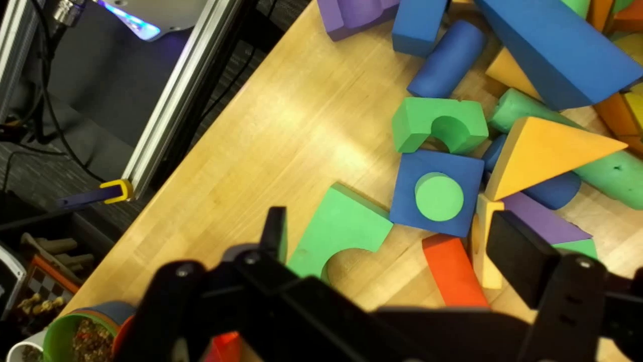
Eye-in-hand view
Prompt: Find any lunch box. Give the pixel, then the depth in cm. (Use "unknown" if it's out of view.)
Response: unknown

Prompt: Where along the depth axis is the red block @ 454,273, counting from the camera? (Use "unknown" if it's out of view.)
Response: 36cm

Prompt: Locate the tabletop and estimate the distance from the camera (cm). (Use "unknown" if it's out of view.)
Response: 301,146, 42cm

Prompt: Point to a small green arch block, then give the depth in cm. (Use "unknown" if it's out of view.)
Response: 437,107, 33cm

